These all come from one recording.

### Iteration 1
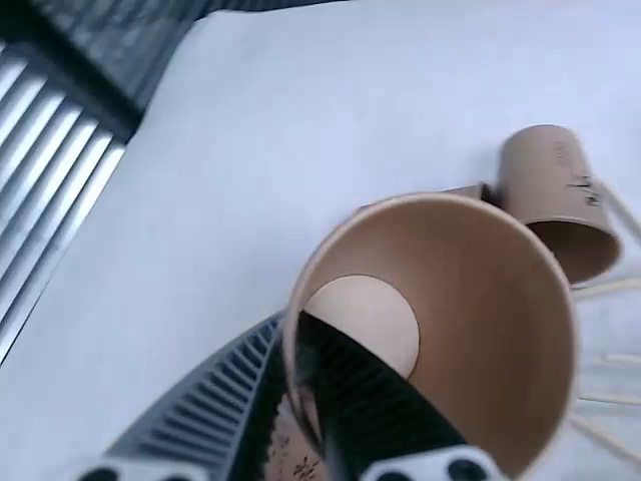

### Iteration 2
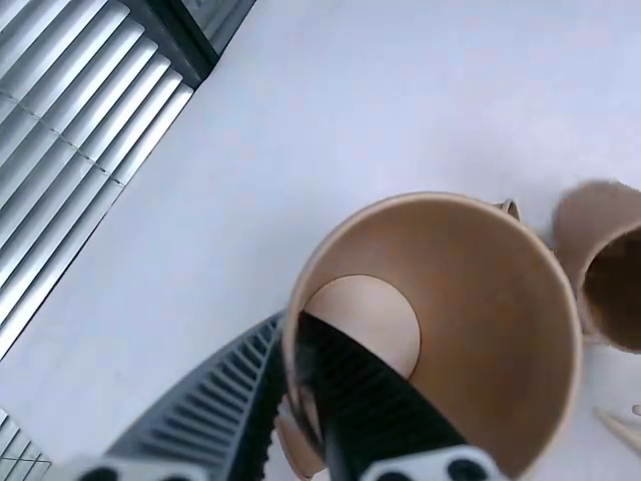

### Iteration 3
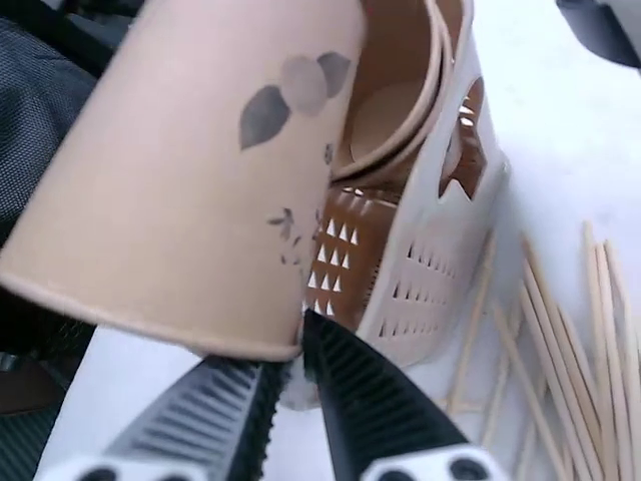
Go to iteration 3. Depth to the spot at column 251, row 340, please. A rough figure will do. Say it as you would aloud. thirteen centimetres
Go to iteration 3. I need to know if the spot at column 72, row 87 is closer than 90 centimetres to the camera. yes
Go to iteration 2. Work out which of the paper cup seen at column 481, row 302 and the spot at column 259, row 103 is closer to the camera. the paper cup seen at column 481, row 302
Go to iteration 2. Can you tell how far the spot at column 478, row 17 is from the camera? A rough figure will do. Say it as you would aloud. forty-three centimetres
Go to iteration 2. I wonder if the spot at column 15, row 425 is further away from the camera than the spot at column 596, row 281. yes
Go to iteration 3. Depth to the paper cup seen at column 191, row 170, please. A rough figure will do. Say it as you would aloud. twelve centimetres
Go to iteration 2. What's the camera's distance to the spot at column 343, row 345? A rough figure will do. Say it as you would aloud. twelve centimetres
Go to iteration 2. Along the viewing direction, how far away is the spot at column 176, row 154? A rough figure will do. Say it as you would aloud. forty-nine centimetres
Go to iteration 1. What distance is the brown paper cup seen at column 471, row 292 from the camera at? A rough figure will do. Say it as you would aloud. seventeen centimetres
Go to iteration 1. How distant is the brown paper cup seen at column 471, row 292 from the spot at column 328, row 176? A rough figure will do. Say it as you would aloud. twenty-five centimetres
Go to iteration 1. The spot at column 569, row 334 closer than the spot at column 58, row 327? yes
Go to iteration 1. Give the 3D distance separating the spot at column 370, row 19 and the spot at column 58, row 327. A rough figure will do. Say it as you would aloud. forty-four centimetres
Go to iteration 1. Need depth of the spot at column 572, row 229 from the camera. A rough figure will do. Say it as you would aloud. twenty-eight centimetres
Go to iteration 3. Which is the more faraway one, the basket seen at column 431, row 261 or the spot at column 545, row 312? the spot at column 545, row 312
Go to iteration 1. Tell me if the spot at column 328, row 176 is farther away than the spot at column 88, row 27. no
